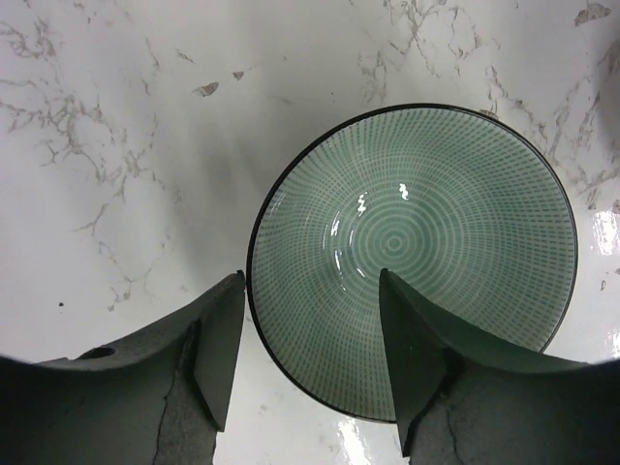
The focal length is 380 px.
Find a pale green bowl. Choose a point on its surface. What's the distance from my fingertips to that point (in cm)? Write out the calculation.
Where the fingertips would meet: pixel (311, 281), depth ≈ 14.9 cm
Pale green bowl: pixel (433, 194), depth ≈ 16.2 cm
Ahead = object depth − fingertip depth = 16.2 − 14.9 = 1.3 cm
Right of the fingertips ≈ 5.2 cm
Down from the fingertips ≈ -3.5 cm
Total distance = √(ahead² + right² + down²) = √(1.3² + 5.2² + (-3.5)²) = 6.4 cm
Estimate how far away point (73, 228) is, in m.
0.175
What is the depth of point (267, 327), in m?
0.129
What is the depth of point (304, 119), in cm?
17.0
